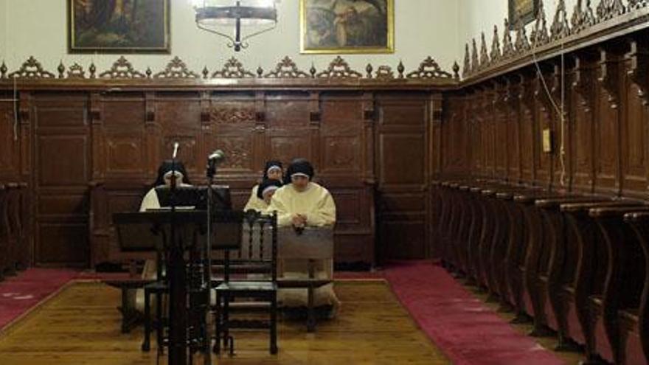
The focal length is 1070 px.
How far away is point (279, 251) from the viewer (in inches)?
400

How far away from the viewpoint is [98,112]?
13.9 metres

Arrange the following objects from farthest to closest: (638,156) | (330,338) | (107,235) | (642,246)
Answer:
(107,235), (330,338), (638,156), (642,246)

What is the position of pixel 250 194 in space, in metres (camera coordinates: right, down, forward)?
(-0.97, 0.15, 13.90)

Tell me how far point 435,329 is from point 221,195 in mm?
2242

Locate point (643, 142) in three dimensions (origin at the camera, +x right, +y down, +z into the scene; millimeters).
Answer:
(2274, -284, 7598)

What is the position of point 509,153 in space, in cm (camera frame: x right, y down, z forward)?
(205, -33, 1177)

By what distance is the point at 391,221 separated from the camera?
47.3ft

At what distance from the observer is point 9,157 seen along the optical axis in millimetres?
13906

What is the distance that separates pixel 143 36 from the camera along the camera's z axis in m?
15.2

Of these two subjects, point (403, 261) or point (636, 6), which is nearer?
point (636, 6)

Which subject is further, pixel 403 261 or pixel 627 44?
pixel 403 261

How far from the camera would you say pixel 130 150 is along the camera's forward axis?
14023mm

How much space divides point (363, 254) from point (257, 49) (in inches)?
140

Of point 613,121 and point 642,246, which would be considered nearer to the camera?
point 642,246

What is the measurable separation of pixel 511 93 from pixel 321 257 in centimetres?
293

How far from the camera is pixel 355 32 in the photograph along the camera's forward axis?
1534cm

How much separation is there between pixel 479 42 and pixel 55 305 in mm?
6413

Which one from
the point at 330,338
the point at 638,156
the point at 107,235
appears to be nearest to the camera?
the point at 638,156

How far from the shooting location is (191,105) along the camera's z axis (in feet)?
46.1

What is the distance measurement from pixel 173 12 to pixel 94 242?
3711 millimetres

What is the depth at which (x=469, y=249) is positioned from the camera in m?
11.6

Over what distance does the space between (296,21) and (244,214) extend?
26.2 ft
